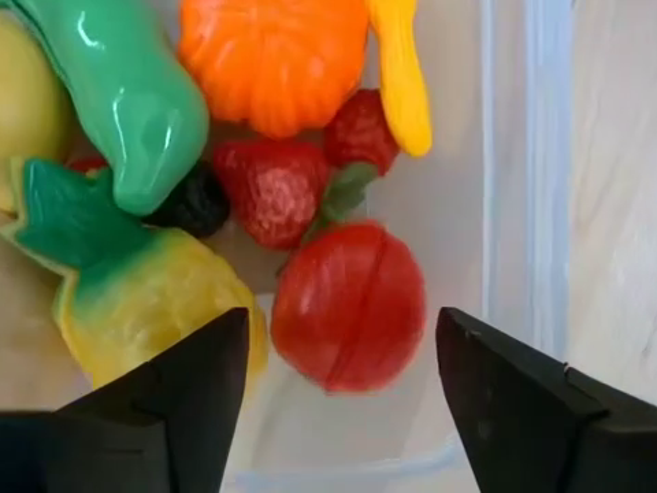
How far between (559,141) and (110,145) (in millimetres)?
145

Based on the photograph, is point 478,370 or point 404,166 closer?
point 478,370

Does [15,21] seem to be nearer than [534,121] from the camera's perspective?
Yes

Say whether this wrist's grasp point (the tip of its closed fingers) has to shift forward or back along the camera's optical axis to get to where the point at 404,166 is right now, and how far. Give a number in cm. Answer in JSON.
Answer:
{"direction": "forward", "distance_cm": 4.3}

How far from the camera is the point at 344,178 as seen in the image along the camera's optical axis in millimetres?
126

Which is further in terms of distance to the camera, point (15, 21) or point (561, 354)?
point (561, 354)

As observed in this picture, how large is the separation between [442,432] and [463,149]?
101 mm

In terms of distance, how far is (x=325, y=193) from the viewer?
4.92 inches

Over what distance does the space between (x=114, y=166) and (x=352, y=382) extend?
79 mm

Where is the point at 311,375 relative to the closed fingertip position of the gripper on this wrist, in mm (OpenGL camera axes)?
(-9, -13, -4)

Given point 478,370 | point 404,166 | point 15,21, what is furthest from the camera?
point 404,166

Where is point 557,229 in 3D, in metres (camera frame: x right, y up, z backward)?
(0.082, 0.006, -0.162)

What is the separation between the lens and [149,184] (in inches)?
4.05

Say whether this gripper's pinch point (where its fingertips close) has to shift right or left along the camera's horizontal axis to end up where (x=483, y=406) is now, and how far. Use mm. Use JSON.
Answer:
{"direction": "right", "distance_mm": 25}

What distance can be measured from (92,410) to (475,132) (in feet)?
0.47

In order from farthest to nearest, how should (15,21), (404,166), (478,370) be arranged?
(404,166), (15,21), (478,370)

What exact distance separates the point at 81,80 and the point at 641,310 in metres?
0.20

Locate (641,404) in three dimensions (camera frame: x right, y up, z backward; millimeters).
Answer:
(45, -23, -65)

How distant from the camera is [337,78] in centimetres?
11.5

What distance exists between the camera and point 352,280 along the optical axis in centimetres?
10.7

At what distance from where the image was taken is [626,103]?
16.1 cm

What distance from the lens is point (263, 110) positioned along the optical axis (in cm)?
11.6

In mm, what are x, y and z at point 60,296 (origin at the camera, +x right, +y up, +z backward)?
(-62, -12, -99)

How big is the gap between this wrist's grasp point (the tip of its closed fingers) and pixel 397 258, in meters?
0.02

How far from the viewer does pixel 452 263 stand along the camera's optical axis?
0.16 metres

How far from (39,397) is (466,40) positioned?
0.553ft

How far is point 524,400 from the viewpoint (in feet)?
0.23
